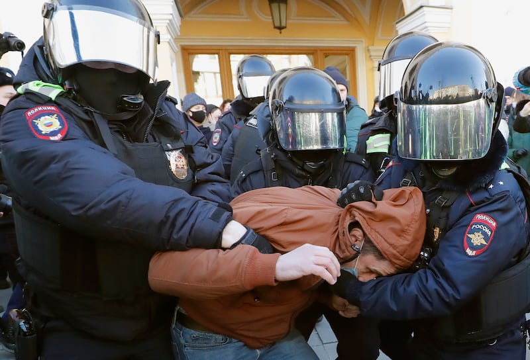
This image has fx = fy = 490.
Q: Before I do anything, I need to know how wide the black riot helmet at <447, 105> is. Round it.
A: 0.3 metres.
